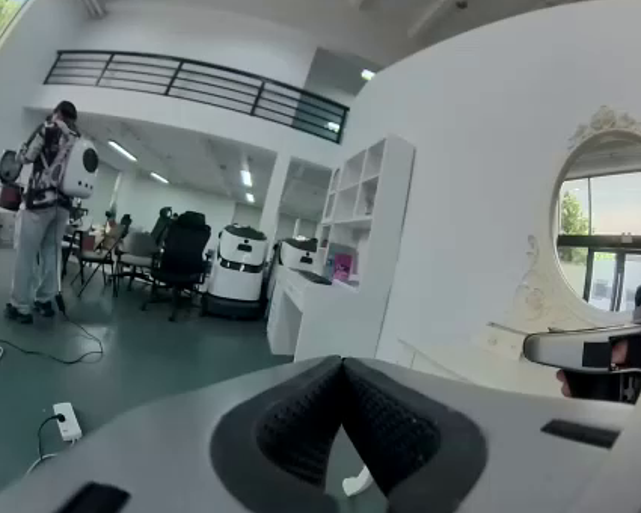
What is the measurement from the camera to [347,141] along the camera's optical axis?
3252 millimetres

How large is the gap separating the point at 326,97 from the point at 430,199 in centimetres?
361.8

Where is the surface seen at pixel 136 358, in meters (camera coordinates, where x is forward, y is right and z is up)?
(1.236, -1.224, -0.682)

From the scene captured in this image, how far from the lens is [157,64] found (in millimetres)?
2649

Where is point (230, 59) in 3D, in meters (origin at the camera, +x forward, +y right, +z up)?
(3.018, -1.621, 3.348)

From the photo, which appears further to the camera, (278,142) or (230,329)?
(278,142)

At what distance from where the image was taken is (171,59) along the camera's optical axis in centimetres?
269.0

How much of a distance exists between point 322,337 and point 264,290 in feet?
5.279

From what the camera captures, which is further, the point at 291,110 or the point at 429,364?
the point at 291,110

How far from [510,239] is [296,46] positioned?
15.956 ft

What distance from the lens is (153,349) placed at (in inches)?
55.62

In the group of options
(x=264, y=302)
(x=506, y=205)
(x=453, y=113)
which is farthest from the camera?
(x=264, y=302)

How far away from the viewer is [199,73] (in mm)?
2863

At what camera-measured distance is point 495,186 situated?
84.0 cm

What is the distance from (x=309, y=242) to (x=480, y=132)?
2.227 metres

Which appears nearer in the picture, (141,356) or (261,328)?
(141,356)

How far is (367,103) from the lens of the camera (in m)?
2.802

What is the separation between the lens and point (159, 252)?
7.614 ft

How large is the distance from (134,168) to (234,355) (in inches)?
230.20

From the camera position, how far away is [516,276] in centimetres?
69.2

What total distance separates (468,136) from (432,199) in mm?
431

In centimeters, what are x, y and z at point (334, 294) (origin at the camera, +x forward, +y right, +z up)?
(139.3, 8.3, -23.9)

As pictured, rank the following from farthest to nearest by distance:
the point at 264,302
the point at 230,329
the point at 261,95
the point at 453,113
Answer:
the point at 261,95, the point at 264,302, the point at 230,329, the point at 453,113
